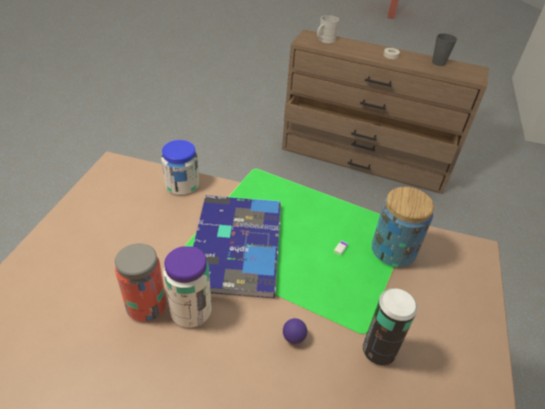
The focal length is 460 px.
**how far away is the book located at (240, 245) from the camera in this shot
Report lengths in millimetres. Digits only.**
857

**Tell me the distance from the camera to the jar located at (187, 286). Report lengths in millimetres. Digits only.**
668

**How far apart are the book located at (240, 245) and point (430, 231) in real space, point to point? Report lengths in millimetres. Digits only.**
389

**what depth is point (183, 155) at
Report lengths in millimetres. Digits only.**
915

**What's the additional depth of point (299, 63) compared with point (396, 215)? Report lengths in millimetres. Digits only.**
1124

